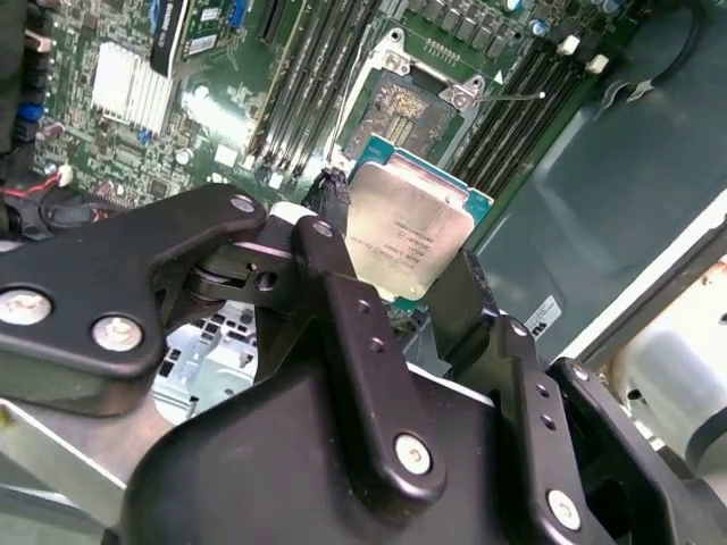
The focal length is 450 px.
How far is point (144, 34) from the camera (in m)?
0.265
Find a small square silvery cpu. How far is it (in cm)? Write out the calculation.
Position in the image: (409, 227)
Opposite edges: (349, 194), (455, 255)
Size in pixels = sqrt((455 - 349)^2 + (255 - 194)^2) = 122 px
True size: about 4.2 cm
Distance = focal length * true size / size in pixels = 450 * 4.2 / 122 = 15.5 cm
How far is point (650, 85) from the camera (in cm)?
22.4
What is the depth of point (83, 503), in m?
0.062
